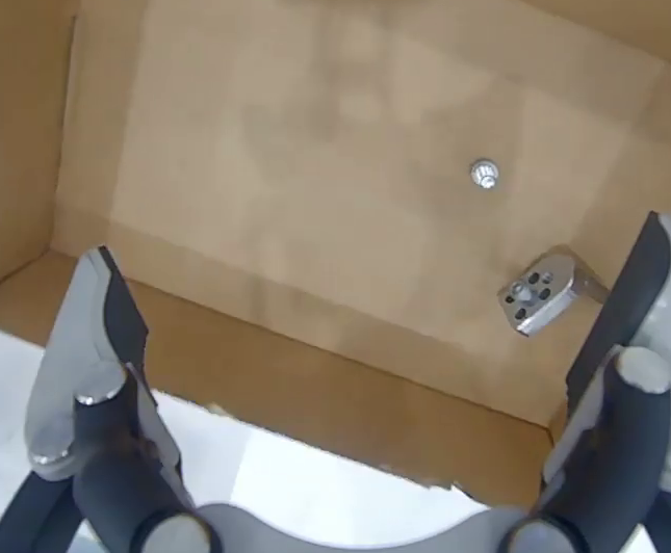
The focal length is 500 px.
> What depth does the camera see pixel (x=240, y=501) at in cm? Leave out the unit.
35.7
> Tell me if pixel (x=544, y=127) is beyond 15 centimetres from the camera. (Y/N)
Y
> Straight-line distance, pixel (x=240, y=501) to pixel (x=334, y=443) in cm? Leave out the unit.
15.6
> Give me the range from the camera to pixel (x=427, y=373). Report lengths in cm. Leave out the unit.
28.4
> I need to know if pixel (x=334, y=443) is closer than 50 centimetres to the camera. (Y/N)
Y
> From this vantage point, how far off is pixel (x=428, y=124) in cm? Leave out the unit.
22.1
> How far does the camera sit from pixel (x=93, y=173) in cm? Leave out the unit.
25.1
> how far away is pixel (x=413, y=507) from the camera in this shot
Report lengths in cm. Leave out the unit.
34.0
